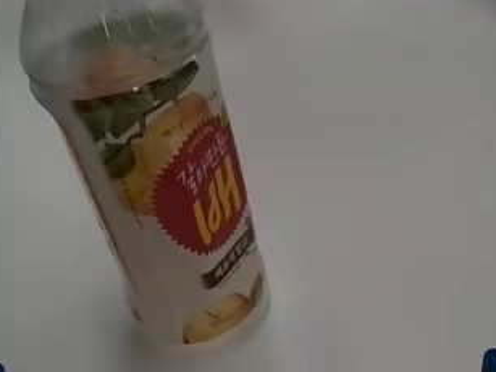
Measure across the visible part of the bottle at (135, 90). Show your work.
Physical size ≈ 5.8 cm
Edge pixels: (54, 118), (213, 65)
Size in the image = √((213 − 54)² + (118 − 65)²) = 168 px
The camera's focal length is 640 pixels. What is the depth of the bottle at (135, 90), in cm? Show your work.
Distance from the camera = focal length × physical size ÷ size in the image = 640 × 5.8 ÷ 168 = 22.1 cm
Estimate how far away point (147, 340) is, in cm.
29.8
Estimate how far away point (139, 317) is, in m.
0.285
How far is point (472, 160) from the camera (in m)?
0.362
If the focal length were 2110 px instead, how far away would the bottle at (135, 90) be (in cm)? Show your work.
Distance from the camera = focal length × physical size ÷ size in the image = 2110 × 5.8 ÷ 168 = 72.8 cm
